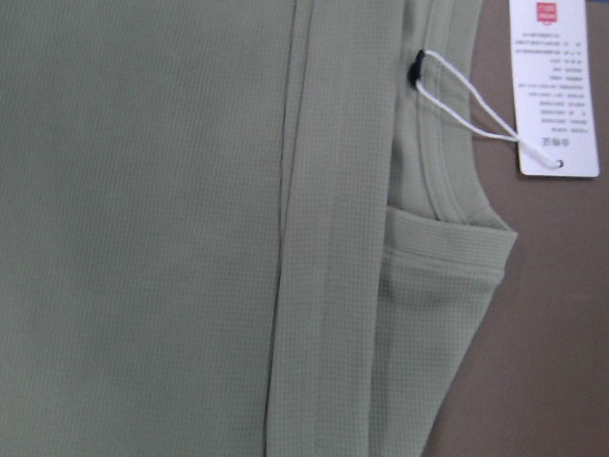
| the spot at (x=357, y=106) to the spot at (x=149, y=397) straight line (cm) | 16.2 |
| the spot at (x=420, y=266) distance from the spot at (x=368, y=149) (cm) | 5.9 |
| sensor-to-spot at (x=86, y=266) distance (cm) | 20.0 |
| the spot at (x=52, y=180) depth estimate (cm) | 20.3 |
| camera-to-spot at (x=420, y=266) distance (cm) | 20.4 |
